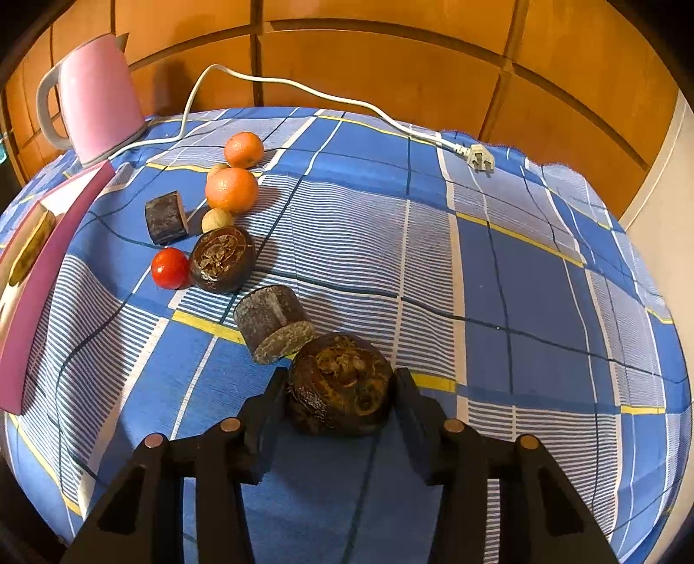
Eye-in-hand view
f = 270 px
Looking at the dark brown round fruit at pixel column 338, row 382, how wide is it?

4.1 cm.

Quick check: how far is the dark brown round fruit at pixel column 338, row 382 from the blue checked cloth at pixel column 524, row 312?

14.7 cm.

Who's closer to the camera, the blue checked cloth at pixel column 524, row 312 or the small red tomato at pixel column 169, row 263?

The small red tomato.

